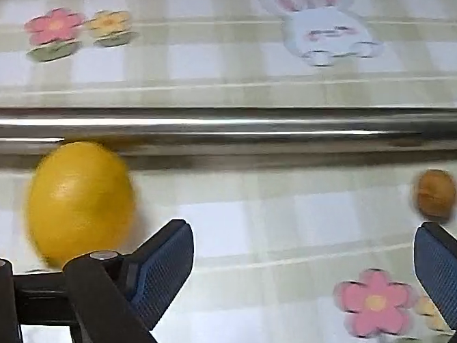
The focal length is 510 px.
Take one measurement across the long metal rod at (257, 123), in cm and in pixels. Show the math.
Actual size ~ 2.5 cm
Edge pixels: (257, 108), (257, 153)
Apparent size = 153 - 108 = 45 px
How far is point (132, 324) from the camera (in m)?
0.074
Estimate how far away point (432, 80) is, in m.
0.371
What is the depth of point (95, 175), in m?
0.218
